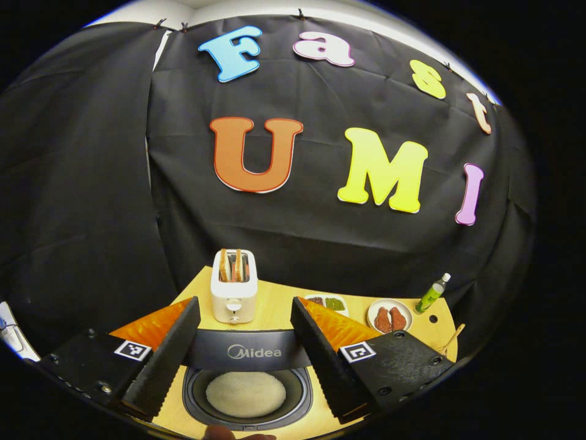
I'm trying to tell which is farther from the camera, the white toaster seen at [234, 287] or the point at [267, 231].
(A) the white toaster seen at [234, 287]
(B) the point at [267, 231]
B
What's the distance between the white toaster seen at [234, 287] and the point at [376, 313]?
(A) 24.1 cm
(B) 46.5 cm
B
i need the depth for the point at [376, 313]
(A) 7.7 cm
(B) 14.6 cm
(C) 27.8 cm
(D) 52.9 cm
D
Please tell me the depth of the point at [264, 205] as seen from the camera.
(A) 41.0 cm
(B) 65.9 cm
B
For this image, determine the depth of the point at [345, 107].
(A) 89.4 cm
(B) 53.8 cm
B
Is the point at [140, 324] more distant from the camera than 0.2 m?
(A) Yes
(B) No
B
